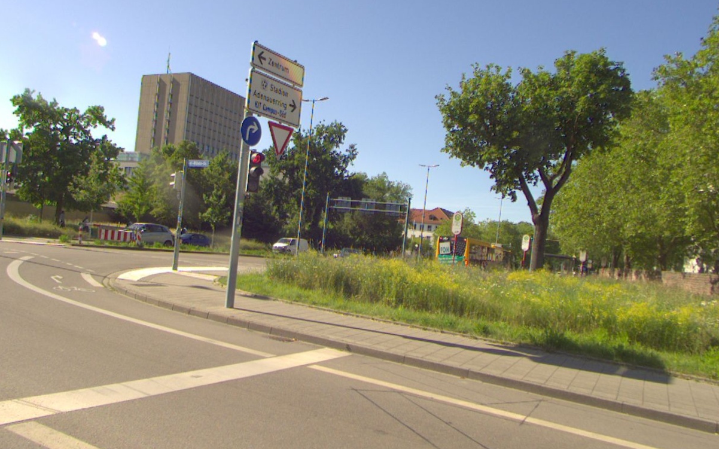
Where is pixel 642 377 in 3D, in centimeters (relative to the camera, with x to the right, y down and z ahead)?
(451, 239, 994)

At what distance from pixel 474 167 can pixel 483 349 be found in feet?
62.8

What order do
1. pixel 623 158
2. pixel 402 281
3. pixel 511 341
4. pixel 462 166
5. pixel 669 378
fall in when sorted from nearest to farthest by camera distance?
pixel 669 378 → pixel 511 341 → pixel 402 281 → pixel 462 166 → pixel 623 158

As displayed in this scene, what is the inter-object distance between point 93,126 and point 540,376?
5297 centimetres

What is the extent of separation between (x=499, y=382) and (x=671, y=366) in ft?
12.7

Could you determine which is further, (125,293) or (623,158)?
(623,158)

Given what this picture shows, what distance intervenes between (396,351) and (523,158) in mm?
18000

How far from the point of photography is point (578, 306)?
12.9 m

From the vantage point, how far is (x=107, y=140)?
53.5 meters

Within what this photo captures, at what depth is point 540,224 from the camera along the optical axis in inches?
1088

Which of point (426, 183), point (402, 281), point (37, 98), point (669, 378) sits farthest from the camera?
point (426, 183)

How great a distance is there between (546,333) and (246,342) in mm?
6037

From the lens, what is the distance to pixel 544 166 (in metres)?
27.4

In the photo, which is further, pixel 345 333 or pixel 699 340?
pixel 699 340

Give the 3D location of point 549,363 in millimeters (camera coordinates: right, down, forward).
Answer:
(3143, 2251, 10180)

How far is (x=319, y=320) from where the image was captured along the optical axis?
11775 millimetres

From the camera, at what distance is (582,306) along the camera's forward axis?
1273cm

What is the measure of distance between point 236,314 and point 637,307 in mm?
8906

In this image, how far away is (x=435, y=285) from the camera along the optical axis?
46.4ft

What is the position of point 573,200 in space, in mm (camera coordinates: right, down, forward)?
(19306, -2031, 56319)

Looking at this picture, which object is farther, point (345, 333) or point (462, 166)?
point (462, 166)

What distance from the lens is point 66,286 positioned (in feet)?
42.6

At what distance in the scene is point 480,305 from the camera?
13.6 metres
